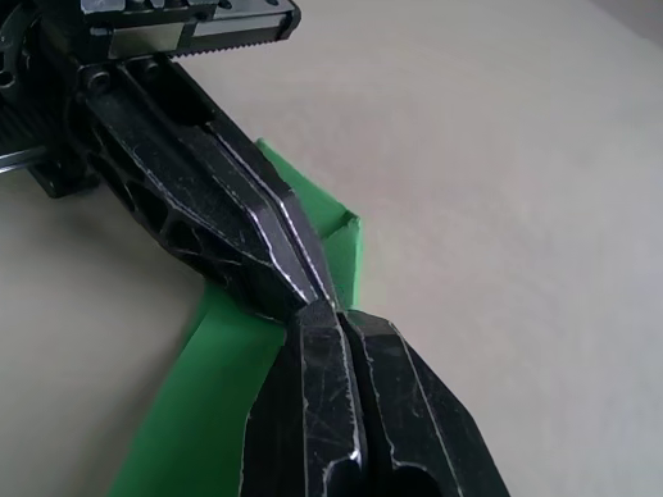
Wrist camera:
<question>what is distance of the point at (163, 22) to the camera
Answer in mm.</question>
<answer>around 111 millimeters</answer>
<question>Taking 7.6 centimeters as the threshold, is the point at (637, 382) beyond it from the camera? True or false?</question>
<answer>true</answer>
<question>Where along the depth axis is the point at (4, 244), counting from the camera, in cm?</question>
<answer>around 11.6 centimeters</answer>
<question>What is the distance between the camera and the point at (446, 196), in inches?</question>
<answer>around 6.8 inches</answer>
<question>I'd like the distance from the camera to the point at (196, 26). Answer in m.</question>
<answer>around 0.121 meters</answer>
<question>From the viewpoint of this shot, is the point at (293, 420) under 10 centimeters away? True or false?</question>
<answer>true</answer>
